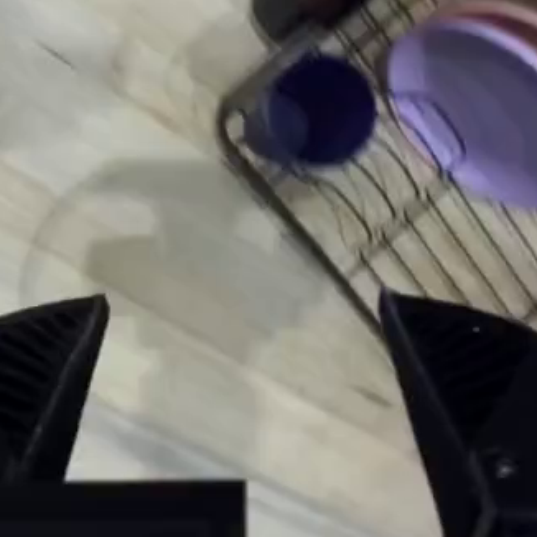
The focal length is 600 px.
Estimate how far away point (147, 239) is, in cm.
49.3
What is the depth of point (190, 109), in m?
0.489
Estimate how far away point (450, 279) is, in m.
0.562
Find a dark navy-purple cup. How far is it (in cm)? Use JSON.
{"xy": [312, 117], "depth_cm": 47.9}
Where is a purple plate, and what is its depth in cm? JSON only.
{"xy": [486, 104], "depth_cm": 45.9}
